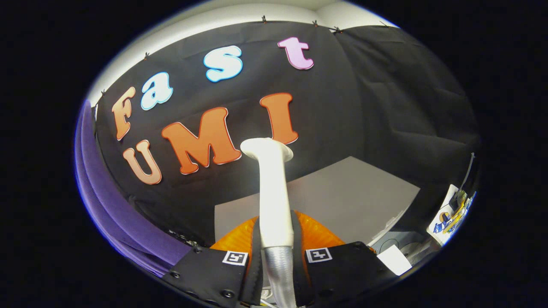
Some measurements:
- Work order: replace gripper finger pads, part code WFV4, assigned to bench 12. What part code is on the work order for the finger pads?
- The part code is WFV4.
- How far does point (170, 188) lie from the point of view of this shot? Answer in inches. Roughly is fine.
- 26 inches
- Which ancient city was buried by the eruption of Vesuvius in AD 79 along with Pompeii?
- Herculaneum
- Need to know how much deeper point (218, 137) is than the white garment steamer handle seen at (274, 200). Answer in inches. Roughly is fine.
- 21 inches
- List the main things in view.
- A gripper with orange fingers and black-and-white markers, a white handle-like object, a grey surface, a black backdrop with colourful letters and purple fabric on the left.
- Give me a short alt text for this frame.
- Fisheye view of a gripper with a pale, flat-headed object in front of a dark backdrop reading "Fast UMI".
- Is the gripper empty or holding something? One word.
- Holding
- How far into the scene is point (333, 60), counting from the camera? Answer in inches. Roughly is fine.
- 26 inches
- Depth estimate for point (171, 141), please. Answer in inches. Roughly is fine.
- 23 inches
